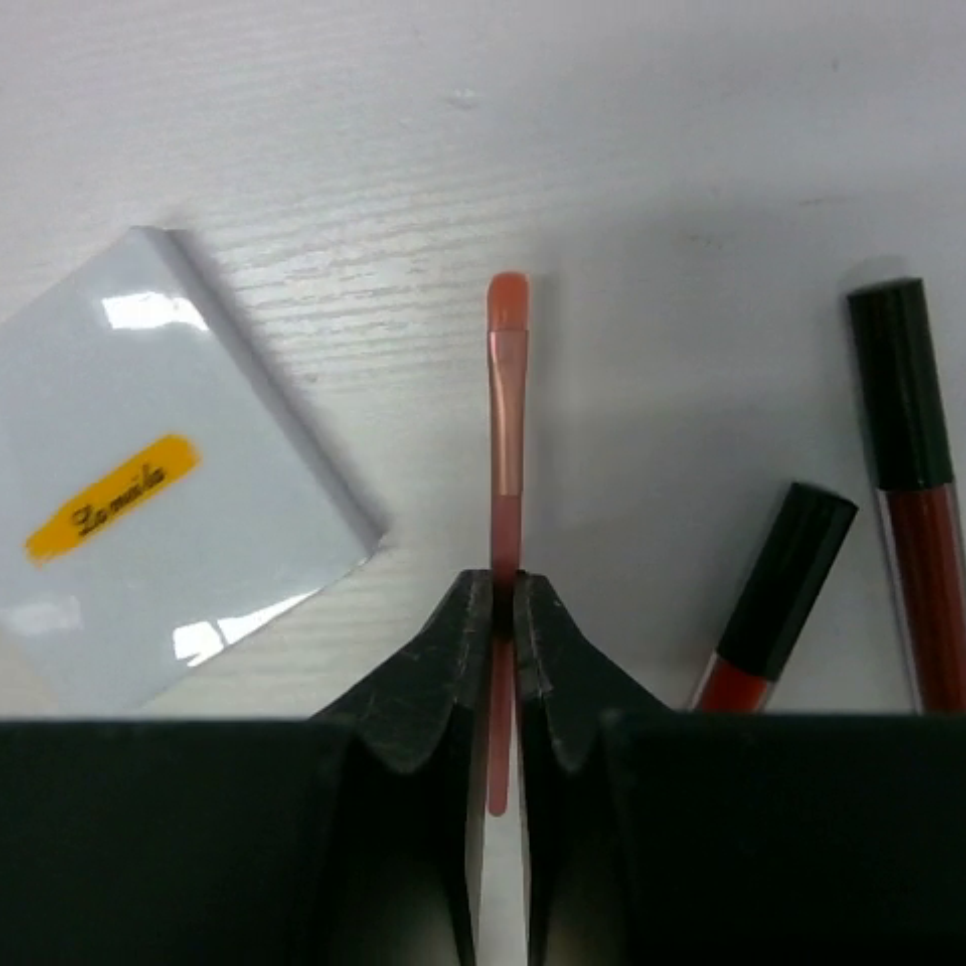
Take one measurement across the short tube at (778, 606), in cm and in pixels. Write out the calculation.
True size ~ 1.4 cm
Endpoints: (741, 589), (805, 619)
Size in pixels = sqrt((805 - 741)**2 + (619 - 589)**2) = 71 px
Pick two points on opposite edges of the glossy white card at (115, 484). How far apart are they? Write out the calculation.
True size ~ 7.6 cm
Endpoints: (2, 326), (230, 645)
Size in pixels = sqrt((230 - 2)**2 + (645 - 326)**2) = 392 px
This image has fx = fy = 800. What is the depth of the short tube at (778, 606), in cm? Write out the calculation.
Distance = focal length * true size / size in pixels = 800 * 1.4 / 71 = 15.8 cm
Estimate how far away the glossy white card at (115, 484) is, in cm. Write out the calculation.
Distance = focal length * true size / size in pixels = 800 * 7.6 / 392 = 15.5 cm
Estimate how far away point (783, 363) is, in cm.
15.3
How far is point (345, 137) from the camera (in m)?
0.147
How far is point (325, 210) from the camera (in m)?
0.150
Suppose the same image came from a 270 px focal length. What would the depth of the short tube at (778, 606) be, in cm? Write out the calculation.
Distance = focal length * true size / size in pixels = 270 * 1.4 / 71 = 5.3 cm
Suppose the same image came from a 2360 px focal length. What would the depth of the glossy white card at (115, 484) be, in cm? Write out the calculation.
Distance = focal length * true size / size in pixels = 2360 * 7.6 / 392 = 45.8 cm
